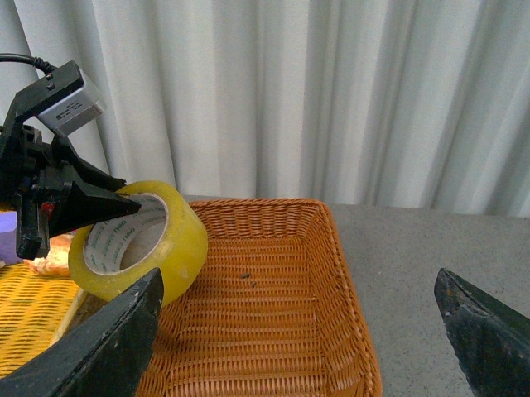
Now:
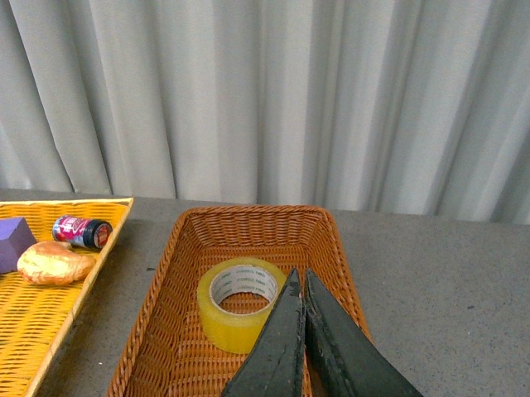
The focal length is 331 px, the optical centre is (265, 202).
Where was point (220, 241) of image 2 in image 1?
[220, 234]
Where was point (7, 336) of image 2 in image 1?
[14, 323]
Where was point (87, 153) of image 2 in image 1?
[89, 149]
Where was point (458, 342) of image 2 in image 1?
hidden
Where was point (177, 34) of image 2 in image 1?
[177, 31]
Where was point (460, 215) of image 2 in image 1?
[456, 208]
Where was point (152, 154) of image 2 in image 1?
[153, 149]
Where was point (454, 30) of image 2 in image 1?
[447, 26]
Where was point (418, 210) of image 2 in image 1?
[414, 203]
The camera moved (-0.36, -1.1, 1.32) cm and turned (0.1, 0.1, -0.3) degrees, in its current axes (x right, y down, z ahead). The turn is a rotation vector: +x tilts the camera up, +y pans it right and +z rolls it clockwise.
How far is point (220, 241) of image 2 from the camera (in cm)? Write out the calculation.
Same point in image 1: (220, 234)
Lens distortion: small
Without the rotation = (220, 234) rotated by (-0.1, -0.1, 0.3) degrees = (219, 234)
Disparity in y = 234 - 241 = -7 px, too small to triangulate
Depth by eye: about 54.2 cm
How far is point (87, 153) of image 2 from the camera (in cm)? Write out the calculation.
Same point in image 1: (89, 149)
Lens distortion: small
Without the rotation = (89, 149) rotated by (-0.1, -0.1, 0.3) degrees = (89, 149)
Disparity in y = 149 - 153 = -4 px, too small to triangulate
Depth by eye: about 64.1 cm
